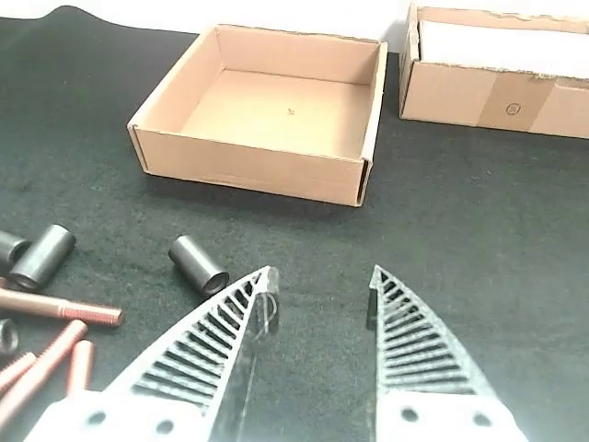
<question>depth of the box at x=253, y=169
(Unit: centimetres) Digits only.</question>
<answer>26.7</answer>
<question>depth of point x=557, y=202
(Unit: centimetres) Digits only.</question>
<answer>29.2</answer>
<question>depth of the sleeve at x=198, y=265
(Unit: centimetres) Digits only.</question>
<answer>22.6</answer>
<question>depth of point x=535, y=300
(Unit: centimetres) Digits only.</question>
<answer>23.8</answer>
